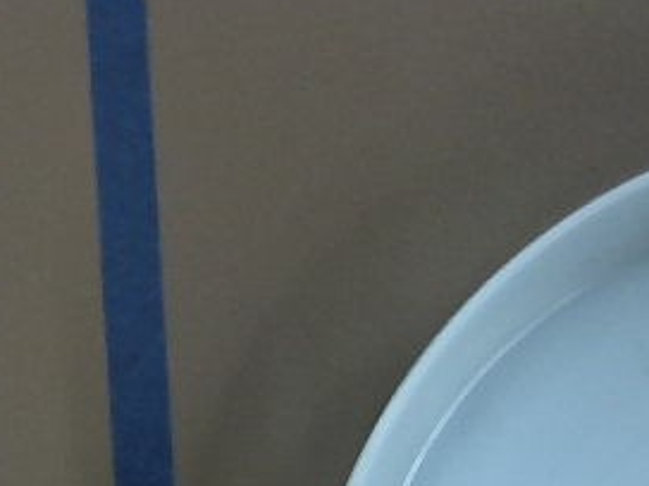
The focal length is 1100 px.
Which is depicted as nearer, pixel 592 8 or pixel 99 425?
pixel 99 425

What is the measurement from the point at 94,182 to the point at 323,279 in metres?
0.04

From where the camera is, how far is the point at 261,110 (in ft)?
0.63

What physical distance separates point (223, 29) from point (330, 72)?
20 millimetres

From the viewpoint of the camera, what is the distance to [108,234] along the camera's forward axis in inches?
7.26

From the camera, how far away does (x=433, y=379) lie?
17.9cm

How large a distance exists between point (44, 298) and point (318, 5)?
2.72 inches

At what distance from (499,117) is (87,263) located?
0.08m

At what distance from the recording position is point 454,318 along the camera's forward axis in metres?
0.18

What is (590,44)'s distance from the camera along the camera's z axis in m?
0.20

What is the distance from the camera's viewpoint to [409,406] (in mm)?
178

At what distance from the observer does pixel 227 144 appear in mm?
190

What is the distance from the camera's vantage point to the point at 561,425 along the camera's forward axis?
188 mm

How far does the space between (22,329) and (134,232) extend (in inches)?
0.99

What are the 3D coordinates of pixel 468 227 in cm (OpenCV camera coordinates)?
(2.5, -0.2, 19.7)

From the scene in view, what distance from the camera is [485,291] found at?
0.18 meters

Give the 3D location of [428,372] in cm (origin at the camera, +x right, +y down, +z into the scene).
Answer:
(1.7, 2.1, 17.7)

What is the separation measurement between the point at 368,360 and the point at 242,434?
2.5cm

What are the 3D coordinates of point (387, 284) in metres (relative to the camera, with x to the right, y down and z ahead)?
(0.011, 0.007, 0.193)
